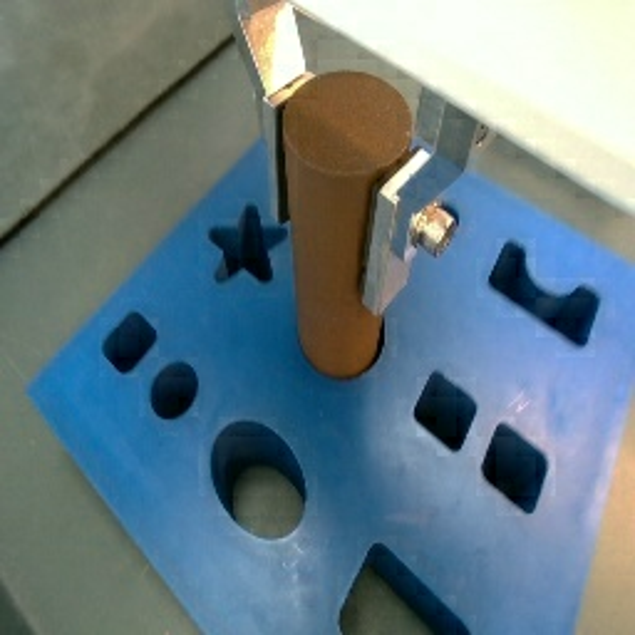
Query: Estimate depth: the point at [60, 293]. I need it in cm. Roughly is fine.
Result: About 27 cm
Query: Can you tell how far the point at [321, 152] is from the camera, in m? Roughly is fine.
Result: About 0.12 m
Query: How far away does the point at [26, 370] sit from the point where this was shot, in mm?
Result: About 244 mm
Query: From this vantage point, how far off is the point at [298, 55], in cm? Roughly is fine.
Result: About 14 cm
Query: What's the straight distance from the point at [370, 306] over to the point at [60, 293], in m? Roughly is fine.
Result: About 0.23 m
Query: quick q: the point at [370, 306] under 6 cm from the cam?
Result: No
